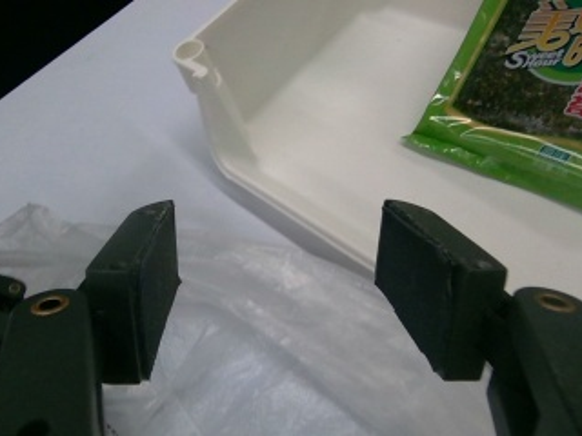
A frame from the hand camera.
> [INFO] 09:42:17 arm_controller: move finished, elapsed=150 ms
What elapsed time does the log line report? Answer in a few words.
150 ms
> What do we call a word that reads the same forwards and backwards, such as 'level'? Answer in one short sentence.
It is called a palindrome.
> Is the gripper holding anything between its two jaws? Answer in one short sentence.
No, nothing is held between the jaws.
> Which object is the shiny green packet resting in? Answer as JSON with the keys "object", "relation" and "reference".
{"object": "green packet", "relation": "in", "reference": "white tray"}
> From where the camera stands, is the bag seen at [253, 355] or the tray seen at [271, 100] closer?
the bag
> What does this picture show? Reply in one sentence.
A black two-jawed gripper is held over a pale surface with clear plastic sheeting, near a white tray holding a green packet.
